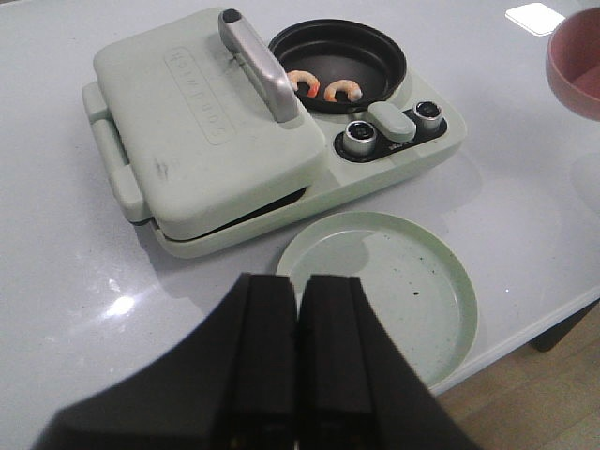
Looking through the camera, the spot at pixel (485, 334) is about 42.2 cm away.
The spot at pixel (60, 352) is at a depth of 39.6 cm.
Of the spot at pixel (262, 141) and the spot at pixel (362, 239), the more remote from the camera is the spot at pixel (362, 239).
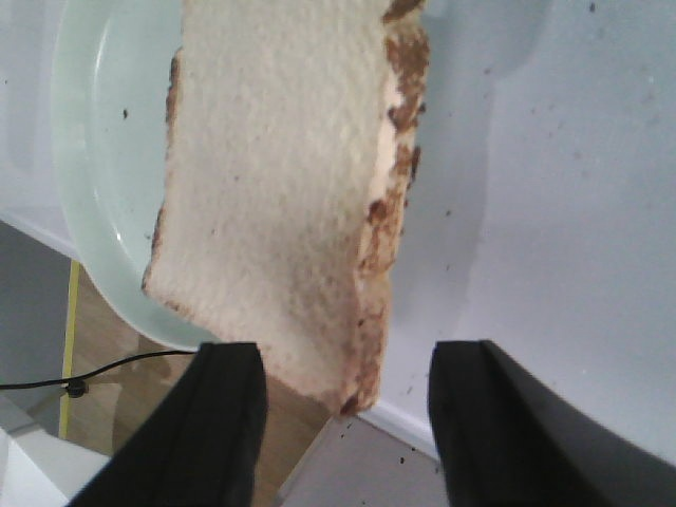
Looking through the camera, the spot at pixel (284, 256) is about 15.8 cm away.
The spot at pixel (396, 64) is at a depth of 13.3 cm.
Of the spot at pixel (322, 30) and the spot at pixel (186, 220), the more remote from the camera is the spot at pixel (186, 220).
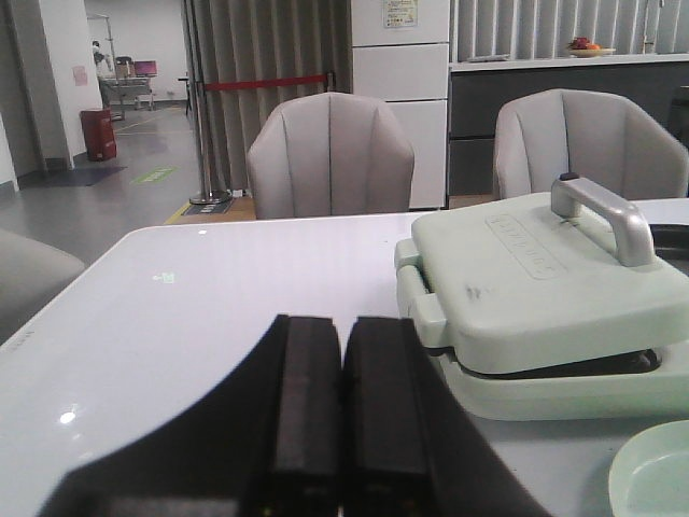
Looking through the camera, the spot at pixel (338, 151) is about 163.7 cm away.
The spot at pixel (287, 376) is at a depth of 9.3 cm.
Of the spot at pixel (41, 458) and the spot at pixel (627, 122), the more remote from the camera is the spot at pixel (627, 122).
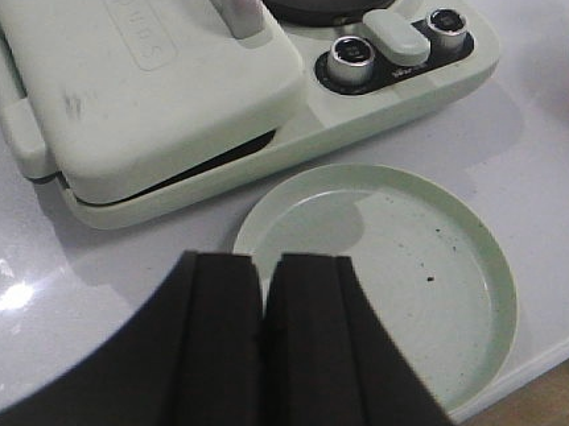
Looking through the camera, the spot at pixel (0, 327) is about 41.5 cm away.
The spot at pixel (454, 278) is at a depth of 45.0 cm.
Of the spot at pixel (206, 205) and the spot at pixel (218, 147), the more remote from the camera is the spot at pixel (206, 205).
